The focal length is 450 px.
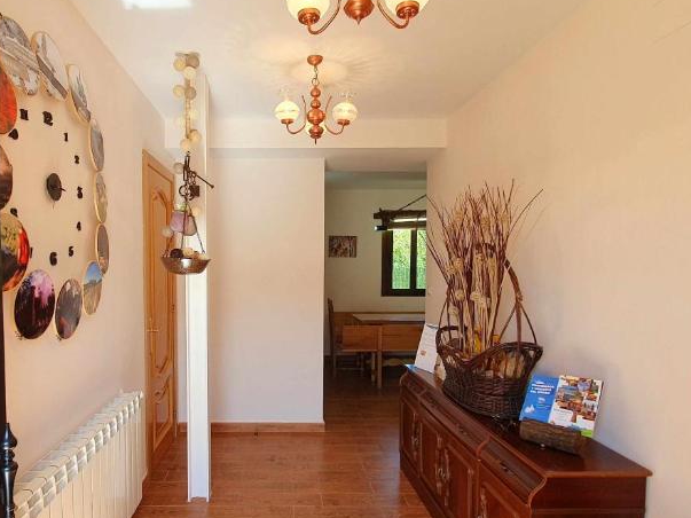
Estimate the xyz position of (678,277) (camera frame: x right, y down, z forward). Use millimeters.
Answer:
(1131, 81, 1779)

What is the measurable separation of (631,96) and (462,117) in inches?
67.4

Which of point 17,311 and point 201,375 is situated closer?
point 17,311

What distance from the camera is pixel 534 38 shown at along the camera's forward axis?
2.67m

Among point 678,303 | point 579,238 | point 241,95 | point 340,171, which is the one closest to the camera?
point 678,303

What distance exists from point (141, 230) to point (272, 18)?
160 centimetres

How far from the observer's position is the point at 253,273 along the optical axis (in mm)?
4073

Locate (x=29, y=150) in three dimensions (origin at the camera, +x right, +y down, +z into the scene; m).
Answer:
(-1.20, -0.41, 1.57)

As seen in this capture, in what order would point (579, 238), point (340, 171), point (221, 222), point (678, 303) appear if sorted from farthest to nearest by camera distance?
1. point (340, 171)
2. point (221, 222)
3. point (579, 238)
4. point (678, 303)

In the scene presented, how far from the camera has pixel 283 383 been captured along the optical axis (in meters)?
4.11

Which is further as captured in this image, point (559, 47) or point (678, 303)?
point (559, 47)

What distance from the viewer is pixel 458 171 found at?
373 centimetres

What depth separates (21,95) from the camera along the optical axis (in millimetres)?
1541

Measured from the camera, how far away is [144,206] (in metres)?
3.10

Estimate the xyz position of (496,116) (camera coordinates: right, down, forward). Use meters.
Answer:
(0.91, -0.89, 3.16)

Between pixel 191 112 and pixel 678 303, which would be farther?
pixel 191 112

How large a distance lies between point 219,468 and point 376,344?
279cm

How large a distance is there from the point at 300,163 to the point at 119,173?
185cm

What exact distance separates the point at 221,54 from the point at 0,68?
139 centimetres

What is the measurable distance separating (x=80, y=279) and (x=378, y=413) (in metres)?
3.50

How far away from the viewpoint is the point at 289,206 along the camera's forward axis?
4.12 metres

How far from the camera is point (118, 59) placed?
2.56m

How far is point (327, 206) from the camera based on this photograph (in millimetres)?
6993
